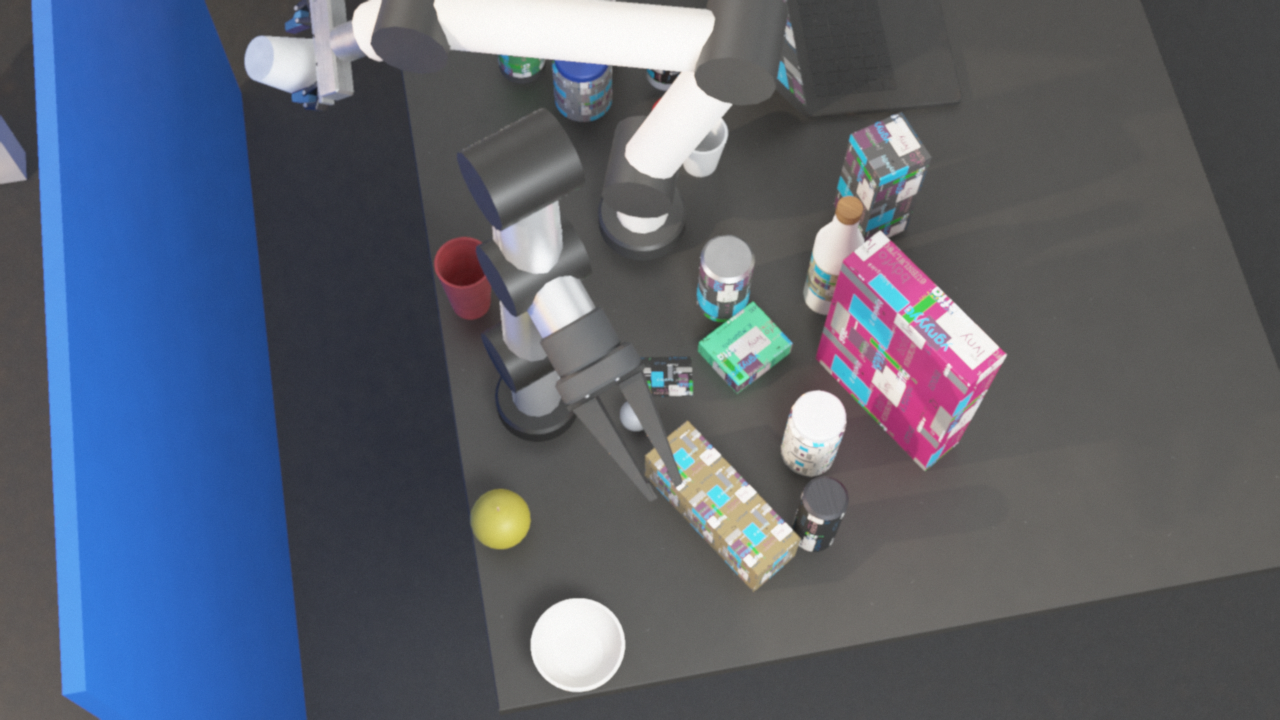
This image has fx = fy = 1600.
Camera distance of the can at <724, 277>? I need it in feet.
6.4
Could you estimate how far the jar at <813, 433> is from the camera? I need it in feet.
6.1
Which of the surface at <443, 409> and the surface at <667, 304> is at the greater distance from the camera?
surface at <443, 409>
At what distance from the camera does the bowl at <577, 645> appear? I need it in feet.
6.2
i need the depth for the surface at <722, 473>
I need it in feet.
6.2
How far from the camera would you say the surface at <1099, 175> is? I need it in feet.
7.0
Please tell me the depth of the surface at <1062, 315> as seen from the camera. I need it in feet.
6.8
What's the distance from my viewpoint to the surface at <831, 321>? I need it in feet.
6.3
